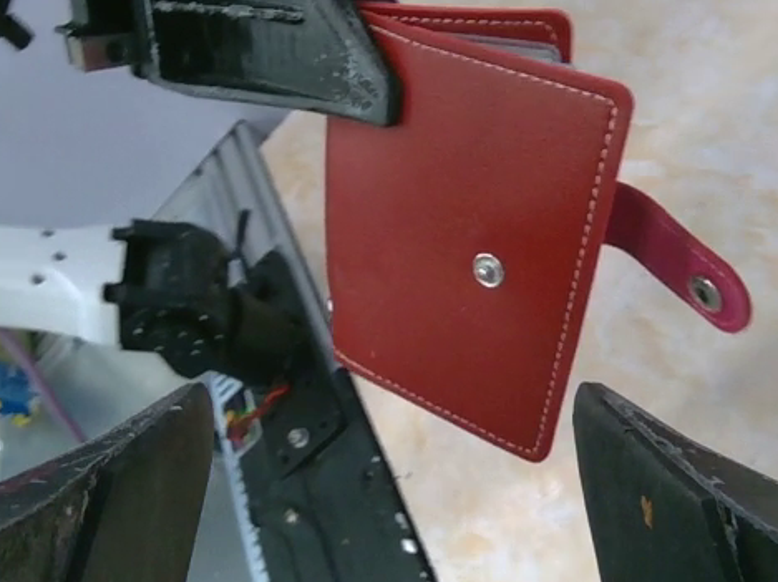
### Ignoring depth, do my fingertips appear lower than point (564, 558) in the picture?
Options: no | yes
no

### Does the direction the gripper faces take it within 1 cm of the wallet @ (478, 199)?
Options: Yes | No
No

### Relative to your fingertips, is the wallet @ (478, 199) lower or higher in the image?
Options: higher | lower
higher

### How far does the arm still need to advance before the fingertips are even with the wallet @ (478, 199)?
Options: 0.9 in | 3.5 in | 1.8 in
1.8 in

